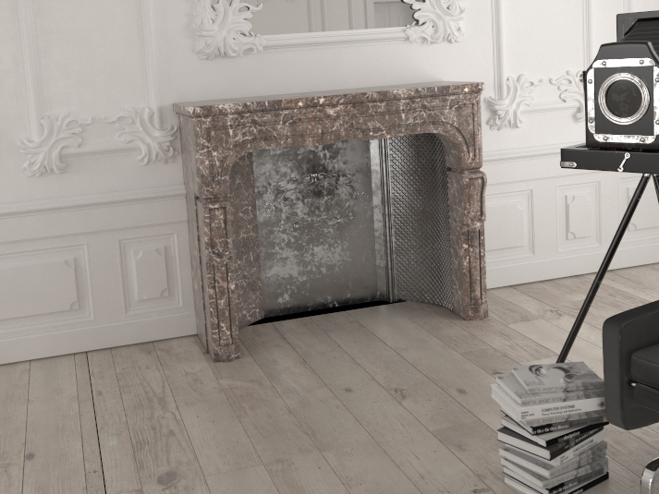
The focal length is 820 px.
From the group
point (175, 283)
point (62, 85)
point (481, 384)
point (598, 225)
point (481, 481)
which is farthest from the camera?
point (598, 225)

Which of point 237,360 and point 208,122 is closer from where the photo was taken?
point 208,122

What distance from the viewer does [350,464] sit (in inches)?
118

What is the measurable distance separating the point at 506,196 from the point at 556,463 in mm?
2409

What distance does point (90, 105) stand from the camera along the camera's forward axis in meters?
3.98

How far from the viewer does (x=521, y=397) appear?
266 centimetres

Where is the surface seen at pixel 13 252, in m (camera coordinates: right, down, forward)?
(-1.57, 0.03, 3.99)

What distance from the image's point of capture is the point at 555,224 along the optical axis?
197 inches

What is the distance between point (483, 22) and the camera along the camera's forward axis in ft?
15.1

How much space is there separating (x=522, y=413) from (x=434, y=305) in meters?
2.05

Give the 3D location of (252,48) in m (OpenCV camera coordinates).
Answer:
(-0.40, -1.03, 4.16)

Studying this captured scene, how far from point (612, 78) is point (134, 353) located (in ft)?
8.53

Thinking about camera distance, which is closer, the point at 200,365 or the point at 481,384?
the point at 481,384

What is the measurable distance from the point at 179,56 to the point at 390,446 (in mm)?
2182

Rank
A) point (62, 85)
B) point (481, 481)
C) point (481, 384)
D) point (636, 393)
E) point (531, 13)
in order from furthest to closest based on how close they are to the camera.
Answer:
1. point (531, 13)
2. point (62, 85)
3. point (481, 384)
4. point (481, 481)
5. point (636, 393)

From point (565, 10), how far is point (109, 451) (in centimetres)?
347

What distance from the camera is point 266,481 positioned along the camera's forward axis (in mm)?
2901

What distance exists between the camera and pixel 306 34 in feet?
14.0

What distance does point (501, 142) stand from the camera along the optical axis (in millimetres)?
4778

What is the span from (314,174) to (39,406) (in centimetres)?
188

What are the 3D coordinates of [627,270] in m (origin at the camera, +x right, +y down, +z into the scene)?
(1.81, 0.13, 5.18)

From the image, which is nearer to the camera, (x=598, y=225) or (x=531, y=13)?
(x=531, y=13)

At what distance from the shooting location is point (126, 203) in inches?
162
